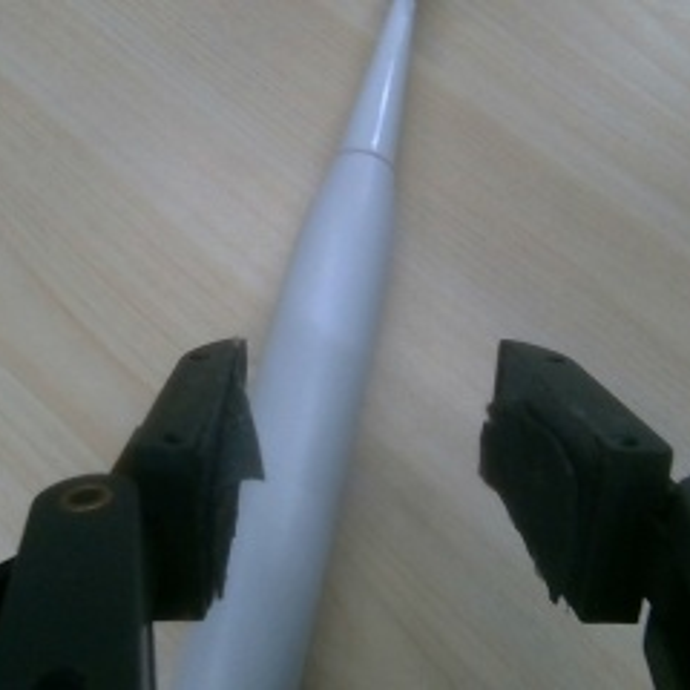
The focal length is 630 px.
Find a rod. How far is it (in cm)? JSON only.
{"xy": [242, 654], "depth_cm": 13.2}
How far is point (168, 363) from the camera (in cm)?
16.2
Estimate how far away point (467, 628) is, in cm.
14.3
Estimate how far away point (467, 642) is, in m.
0.142
